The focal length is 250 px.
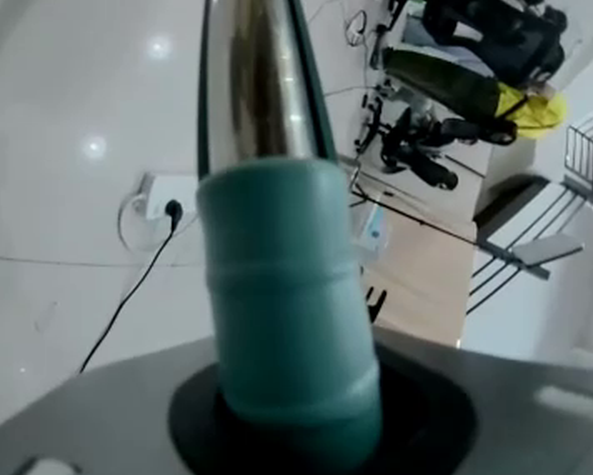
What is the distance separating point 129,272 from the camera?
48.7 centimetres

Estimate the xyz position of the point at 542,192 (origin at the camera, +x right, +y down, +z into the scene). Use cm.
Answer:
(336.1, -50.9, 254.5)

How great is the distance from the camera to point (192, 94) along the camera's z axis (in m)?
0.428

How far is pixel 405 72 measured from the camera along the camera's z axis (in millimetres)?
1348

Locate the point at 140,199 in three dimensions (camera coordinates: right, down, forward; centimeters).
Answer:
(-29.1, -6.5, 42.7)

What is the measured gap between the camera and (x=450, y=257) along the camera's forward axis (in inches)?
93.94

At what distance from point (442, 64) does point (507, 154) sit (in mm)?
2551

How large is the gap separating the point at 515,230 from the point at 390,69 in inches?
108.46

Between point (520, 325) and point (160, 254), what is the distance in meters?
3.888

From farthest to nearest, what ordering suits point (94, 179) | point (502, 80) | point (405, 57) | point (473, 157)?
1. point (473, 157)
2. point (405, 57)
3. point (502, 80)
4. point (94, 179)

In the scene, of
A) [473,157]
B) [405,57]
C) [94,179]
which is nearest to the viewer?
[94,179]

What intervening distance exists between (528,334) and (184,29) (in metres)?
4.202

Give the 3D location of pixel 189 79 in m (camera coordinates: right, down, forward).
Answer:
(-0.208, -0.294, 0.400)

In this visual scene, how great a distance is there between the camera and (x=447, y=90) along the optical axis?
1232 millimetres

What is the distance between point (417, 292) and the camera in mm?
2252

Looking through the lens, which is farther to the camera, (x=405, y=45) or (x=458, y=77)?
(x=405, y=45)

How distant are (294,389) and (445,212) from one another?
306.0cm

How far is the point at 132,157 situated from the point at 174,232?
0.218m

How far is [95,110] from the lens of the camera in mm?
283

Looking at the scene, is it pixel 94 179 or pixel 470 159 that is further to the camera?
pixel 470 159

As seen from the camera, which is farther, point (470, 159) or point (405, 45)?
point (470, 159)

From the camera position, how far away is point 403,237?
2.466 meters

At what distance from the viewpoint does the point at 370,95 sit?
6.179 feet
